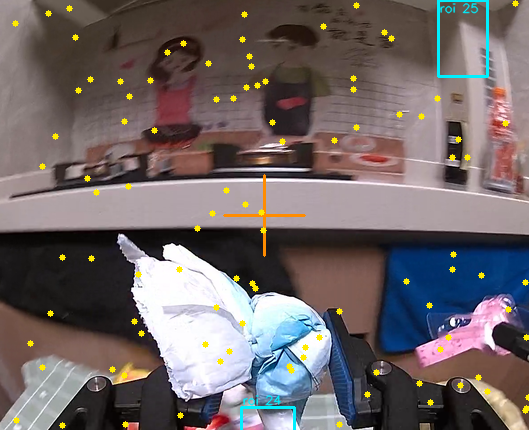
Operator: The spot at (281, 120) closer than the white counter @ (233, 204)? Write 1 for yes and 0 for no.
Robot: 0
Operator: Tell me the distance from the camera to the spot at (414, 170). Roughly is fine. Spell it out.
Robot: Eighty-four centimetres
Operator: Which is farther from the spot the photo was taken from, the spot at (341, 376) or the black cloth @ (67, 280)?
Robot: The black cloth @ (67, 280)
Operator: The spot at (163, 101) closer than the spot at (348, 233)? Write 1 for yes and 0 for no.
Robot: 0
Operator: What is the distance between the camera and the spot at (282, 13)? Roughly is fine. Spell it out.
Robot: Seventy-seven centimetres
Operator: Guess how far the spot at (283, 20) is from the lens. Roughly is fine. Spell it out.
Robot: Seventy-seven centimetres
